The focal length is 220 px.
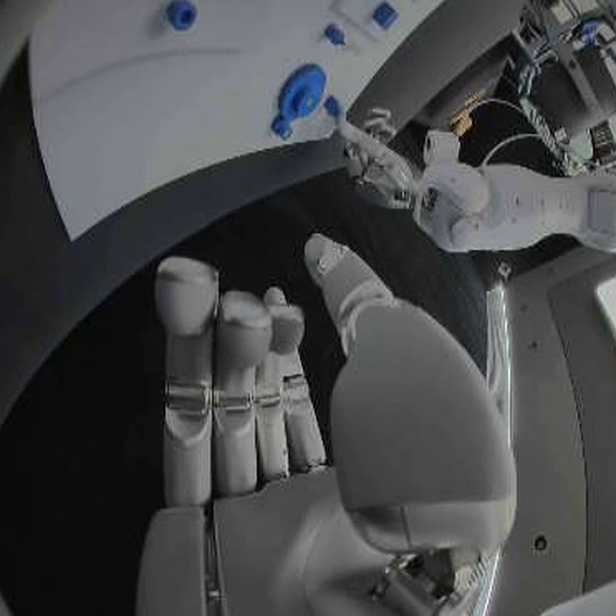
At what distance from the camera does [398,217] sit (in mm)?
1357

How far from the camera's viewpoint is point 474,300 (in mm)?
1966

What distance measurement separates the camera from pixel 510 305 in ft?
6.43

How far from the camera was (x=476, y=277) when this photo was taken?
7.259ft

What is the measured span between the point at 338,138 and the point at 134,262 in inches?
15.73

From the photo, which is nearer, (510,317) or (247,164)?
(247,164)

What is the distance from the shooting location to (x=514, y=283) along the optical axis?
2.12 meters

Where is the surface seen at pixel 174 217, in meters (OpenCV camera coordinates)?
(-0.162, -0.091, 0.240)

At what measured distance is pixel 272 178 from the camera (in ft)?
1.18

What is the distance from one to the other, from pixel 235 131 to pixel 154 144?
0.09 meters

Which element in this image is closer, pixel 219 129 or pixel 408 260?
pixel 219 129

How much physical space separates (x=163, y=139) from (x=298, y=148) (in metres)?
0.24

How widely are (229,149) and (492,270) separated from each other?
3301 millimetres

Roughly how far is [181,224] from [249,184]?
0.377 ft

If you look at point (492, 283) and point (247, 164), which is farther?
point (492, 283)

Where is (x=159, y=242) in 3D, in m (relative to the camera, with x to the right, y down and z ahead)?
(-0.188, -0.070, 0.248)

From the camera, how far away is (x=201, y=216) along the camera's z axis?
0.29 metres

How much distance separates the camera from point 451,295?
1583mm

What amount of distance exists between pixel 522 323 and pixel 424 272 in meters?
1.52

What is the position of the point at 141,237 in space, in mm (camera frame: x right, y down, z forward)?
(-187, -68, 210)

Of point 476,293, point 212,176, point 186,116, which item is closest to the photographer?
point 186,116

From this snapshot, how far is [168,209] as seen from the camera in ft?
0.72

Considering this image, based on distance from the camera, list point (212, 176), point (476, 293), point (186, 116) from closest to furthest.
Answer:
point (186, 116) → point (212, 176) → point (476, 293)
